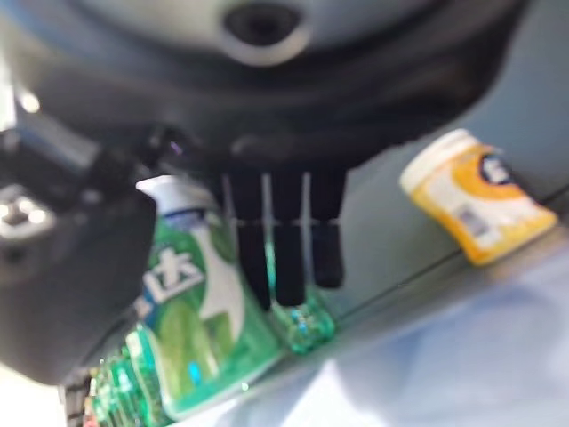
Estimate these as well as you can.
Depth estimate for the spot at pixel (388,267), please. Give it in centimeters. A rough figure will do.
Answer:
~33 centimeters
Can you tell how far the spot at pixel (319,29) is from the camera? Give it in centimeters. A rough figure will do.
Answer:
~4 centimeters
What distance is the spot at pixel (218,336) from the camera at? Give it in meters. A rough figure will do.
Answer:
~0.08 meters
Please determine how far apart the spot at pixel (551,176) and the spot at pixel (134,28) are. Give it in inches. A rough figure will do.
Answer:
~11 inches
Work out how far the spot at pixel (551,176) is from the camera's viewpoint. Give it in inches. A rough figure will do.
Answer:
~8 inches
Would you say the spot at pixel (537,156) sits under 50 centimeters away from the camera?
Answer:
yep
